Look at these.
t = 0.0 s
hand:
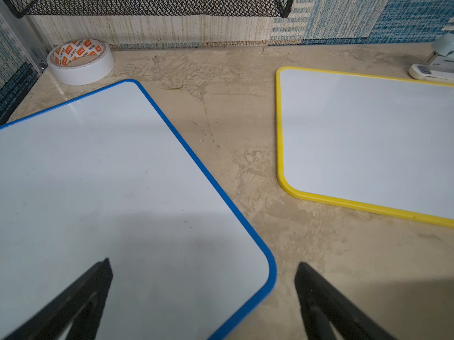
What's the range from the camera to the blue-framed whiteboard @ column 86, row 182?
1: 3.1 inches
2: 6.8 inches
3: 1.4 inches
2
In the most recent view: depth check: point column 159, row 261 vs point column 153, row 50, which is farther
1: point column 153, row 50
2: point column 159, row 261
1
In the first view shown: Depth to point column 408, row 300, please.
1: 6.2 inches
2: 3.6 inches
1
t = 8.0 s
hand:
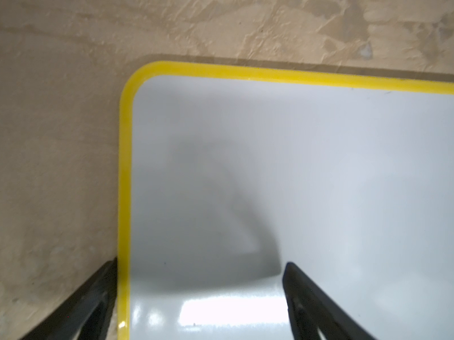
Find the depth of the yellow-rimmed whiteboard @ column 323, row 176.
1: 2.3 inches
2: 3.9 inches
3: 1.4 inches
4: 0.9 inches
2
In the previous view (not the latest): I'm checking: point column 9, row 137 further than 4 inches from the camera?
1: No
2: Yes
2
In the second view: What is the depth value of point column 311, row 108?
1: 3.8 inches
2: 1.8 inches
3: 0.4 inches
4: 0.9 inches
1
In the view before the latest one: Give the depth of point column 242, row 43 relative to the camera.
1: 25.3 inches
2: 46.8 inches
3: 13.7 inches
3
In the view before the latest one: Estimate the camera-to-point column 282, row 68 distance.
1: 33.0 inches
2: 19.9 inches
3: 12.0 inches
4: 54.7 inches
3
